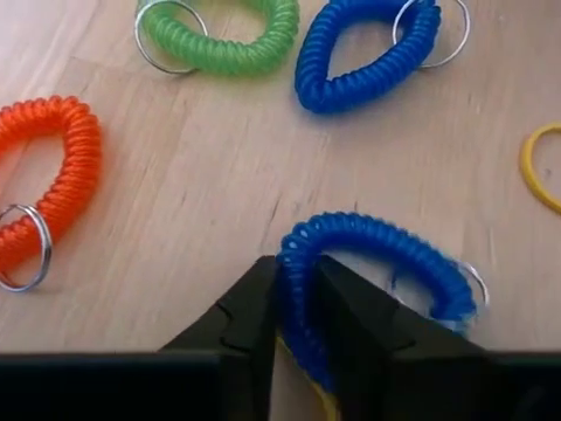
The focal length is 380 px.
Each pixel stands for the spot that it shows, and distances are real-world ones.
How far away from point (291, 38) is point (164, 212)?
0.237ft

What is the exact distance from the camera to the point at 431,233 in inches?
4.65

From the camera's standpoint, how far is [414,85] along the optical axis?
132 millimetres

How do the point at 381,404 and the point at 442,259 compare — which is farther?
the point at 442,259

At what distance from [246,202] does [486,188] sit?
0.252 ft

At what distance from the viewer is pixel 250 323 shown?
67 mm

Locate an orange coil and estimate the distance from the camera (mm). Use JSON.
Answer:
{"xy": [8, 186], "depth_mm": 112}

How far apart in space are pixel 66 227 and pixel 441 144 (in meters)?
0.120

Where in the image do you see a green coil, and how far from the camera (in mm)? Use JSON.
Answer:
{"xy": [224, 27], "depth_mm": 133}

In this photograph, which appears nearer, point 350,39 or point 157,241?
point 157,241

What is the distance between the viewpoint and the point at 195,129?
0.401 feet

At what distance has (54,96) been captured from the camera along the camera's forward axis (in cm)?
11.4

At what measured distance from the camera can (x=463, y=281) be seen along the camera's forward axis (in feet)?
0.348

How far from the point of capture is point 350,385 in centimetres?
7.9

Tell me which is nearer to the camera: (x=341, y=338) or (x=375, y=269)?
(x=341, y=338)

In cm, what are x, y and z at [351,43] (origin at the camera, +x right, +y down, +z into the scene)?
(2.5, -5.9, 13.5)

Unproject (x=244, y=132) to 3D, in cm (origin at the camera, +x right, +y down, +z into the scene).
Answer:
(-1.2, -2.5, 12.3)

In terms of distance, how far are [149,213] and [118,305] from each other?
0.028 metres

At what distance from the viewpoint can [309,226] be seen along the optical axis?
0.107m
